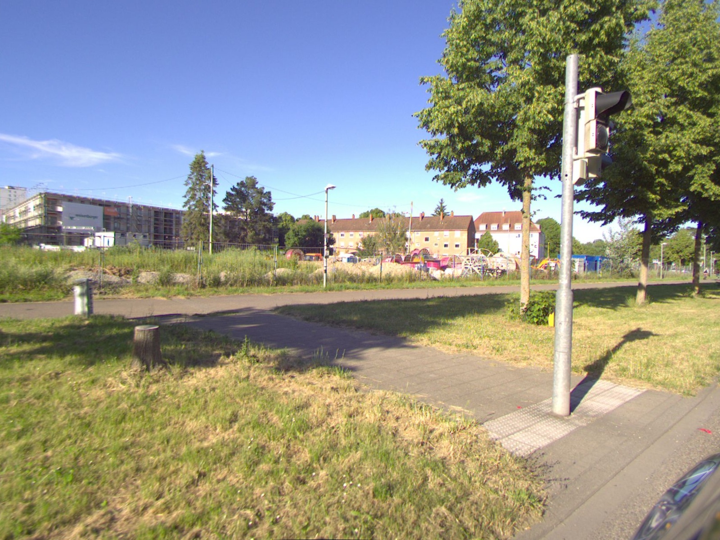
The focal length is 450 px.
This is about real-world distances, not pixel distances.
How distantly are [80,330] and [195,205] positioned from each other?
244ft

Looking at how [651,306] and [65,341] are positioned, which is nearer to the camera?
[65,341]

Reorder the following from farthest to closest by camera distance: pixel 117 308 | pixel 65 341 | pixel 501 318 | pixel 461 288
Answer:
pixel 461 288, pixel 501 318, pixel 117 308, pixel 65 341

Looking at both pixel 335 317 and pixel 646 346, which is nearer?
pixel 646 346

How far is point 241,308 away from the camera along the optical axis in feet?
40.4

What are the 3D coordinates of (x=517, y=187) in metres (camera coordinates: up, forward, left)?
(2.53, 14.72, -5.02)

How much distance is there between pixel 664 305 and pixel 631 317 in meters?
6.89

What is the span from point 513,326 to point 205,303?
8.49 metres

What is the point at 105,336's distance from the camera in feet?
23.0

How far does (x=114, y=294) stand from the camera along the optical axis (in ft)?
45.2

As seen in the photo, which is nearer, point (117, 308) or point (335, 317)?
point (335, 317)

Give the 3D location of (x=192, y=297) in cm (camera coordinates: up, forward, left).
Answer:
(-88, 1429, 550)

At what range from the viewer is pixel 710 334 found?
9.73 meters

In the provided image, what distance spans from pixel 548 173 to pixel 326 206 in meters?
9.83

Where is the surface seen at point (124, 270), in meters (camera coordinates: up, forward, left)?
(-0.04, 18.71, 10.26)

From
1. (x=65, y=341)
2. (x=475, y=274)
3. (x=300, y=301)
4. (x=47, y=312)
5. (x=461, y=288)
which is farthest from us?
(x=475, y=274)

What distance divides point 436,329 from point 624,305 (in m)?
12.5

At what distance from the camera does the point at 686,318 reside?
45.5 ft

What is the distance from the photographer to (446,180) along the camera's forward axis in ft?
42.4

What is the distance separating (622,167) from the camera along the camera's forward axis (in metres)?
16.9

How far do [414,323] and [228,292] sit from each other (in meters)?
8.75

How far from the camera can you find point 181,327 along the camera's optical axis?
811 cm

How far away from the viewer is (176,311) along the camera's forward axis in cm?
1106
